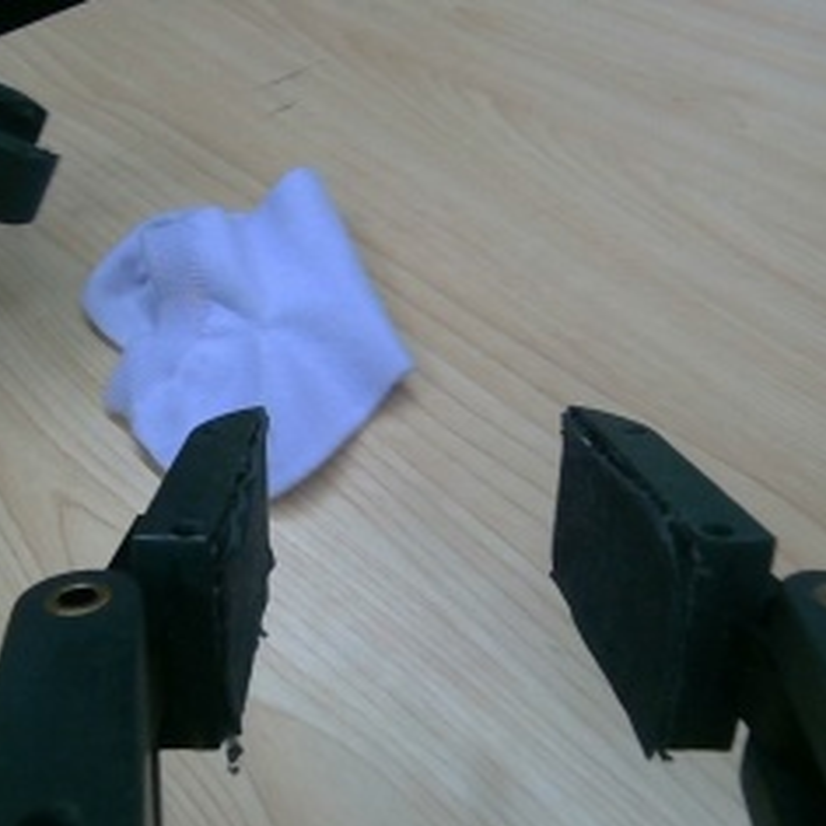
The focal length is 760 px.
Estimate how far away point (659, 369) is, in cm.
22.1
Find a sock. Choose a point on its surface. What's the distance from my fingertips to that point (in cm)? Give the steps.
Where the fingertips would meet: at (409, 463), depth ≈ 11.2 cm
Sock: at (246, 344), depth ≈ 22.0 cm
Forward = object depth − fingertip depth = 22.0 − 11.2 = 10.8 cm
Right of the fingertips ≈ -3.8 cm
Down from the fingertips ≈ -2.8 cm
Straight-line distance = √(forward² + right² + down²) = √(10.8² + (-3.8)² + (-2.8)²) = 11.8 cm
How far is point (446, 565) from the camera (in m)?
0.187
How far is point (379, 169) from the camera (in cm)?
29.3
